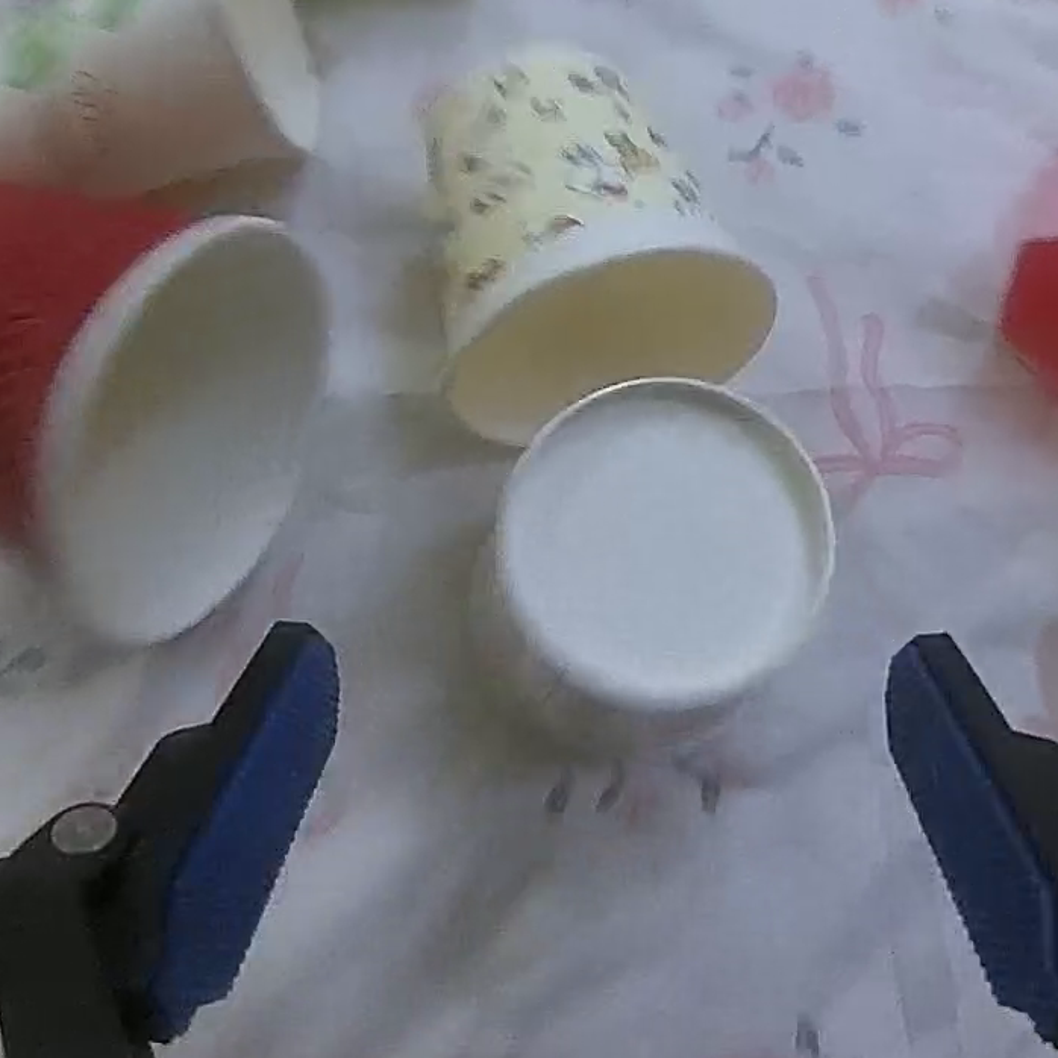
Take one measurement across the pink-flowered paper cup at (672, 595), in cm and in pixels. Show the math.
Real size ≈ 5.3 cm
Edge pixels: (540, 430), (750, 693)
Size in pixels = sqrt((750 - 540)^2 + (693 - 430)^2) = 337 px
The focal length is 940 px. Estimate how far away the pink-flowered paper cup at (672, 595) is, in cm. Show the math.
Distance = focal length * real size / size in pixels = 940 * 5.3 / 337 = 14.8 cm
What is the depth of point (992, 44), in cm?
28.1
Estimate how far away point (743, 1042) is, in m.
0.17
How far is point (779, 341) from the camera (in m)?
0.23
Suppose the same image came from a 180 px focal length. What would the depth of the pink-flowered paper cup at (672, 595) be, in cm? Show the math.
Distance = focal length * real size / size in pixels = 180 * 5.3 / 337 = 2.8 cm
